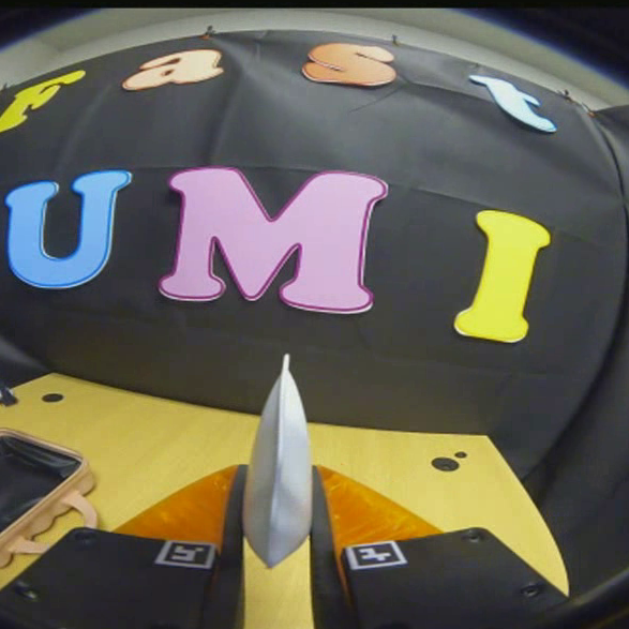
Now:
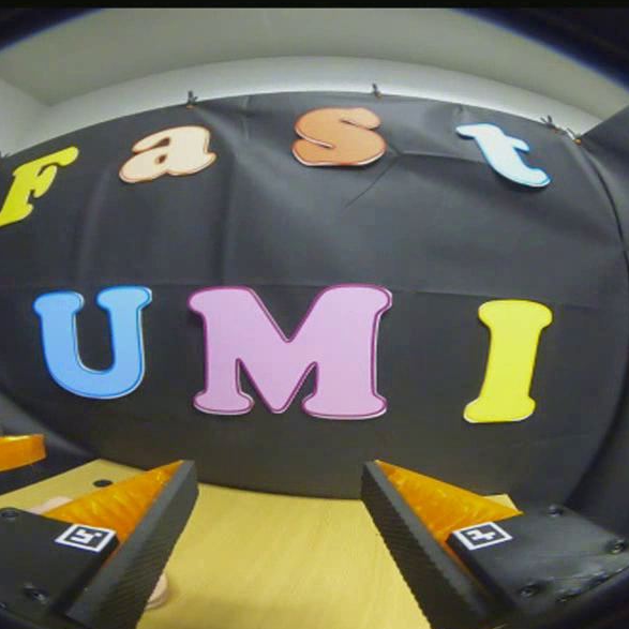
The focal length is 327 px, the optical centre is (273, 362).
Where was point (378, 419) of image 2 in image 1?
[362, 316]
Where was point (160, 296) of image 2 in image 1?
[140, 178]
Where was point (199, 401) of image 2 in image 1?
[165, 285]
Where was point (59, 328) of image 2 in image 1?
[27, 217]
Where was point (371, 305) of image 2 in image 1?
[365, 193]
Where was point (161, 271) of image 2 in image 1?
[146, 156]
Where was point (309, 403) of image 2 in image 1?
[287, 290]
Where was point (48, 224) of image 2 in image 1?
[39, 128]
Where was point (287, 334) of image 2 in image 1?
[271, 214]
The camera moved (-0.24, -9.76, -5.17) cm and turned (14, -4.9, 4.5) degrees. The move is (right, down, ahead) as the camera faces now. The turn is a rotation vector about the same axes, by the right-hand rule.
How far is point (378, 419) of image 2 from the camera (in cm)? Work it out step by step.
Match in image 1: (362, 316)
Lens distortion: too large to triangulate
Depth by eye: about 61.3 cm
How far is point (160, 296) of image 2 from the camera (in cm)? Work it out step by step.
Match in image 1: (140, 178)
Lens distortion: too large to triangulate
Depth by eye: about 64.9 cm
